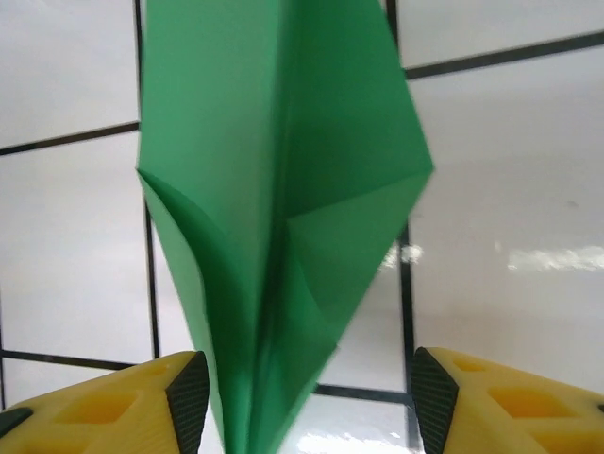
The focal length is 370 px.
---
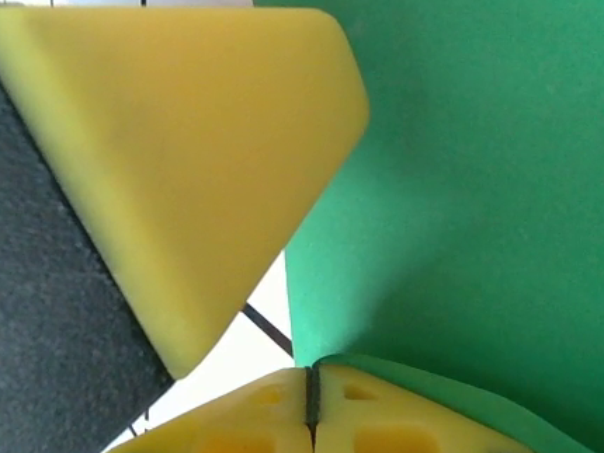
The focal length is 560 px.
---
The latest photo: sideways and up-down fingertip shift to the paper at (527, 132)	2.6 centimetres right / 4.8 centimetres up.
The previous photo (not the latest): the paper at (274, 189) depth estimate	12.8 centimetres.
